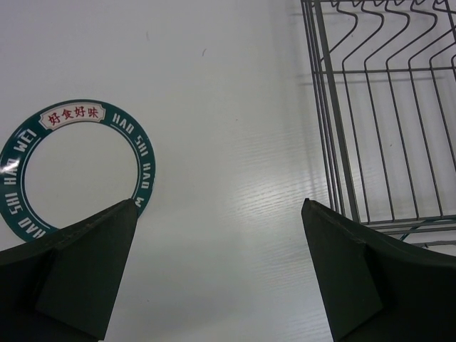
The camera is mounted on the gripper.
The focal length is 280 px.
(1) By how much should the gripper move forward to bring its tips level with the rack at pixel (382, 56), in inches? Leave out the unit.
Solution: 11.5
(2) Determine whether the rack is positioned to the right of the gripper in the frame. (Y/N)
Solution: Y
